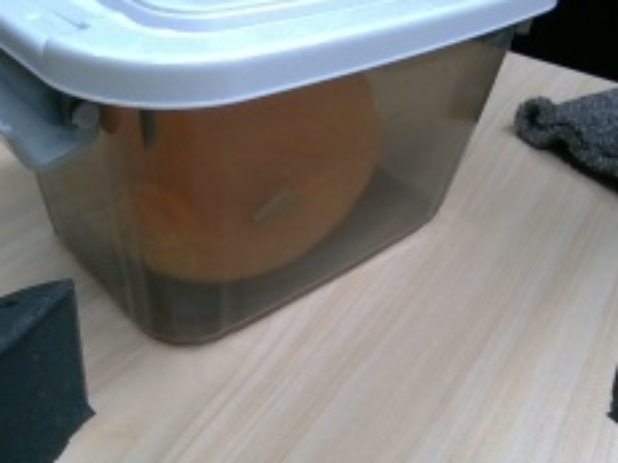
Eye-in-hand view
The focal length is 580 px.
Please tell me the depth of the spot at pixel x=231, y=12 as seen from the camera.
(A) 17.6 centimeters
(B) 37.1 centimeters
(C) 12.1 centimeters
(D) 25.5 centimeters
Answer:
A
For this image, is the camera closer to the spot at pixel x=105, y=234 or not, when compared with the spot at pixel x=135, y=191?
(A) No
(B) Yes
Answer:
A
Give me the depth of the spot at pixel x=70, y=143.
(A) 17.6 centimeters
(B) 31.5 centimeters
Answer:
A
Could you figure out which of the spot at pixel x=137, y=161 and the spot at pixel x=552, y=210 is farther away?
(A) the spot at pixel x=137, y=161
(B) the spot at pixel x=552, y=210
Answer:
B
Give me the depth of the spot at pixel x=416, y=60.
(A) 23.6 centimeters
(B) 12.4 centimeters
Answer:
A
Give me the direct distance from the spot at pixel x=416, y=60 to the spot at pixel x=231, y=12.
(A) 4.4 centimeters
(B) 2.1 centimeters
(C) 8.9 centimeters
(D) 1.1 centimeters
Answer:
C
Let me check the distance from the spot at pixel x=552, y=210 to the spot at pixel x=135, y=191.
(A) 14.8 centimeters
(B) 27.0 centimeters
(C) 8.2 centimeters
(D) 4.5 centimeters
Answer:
B
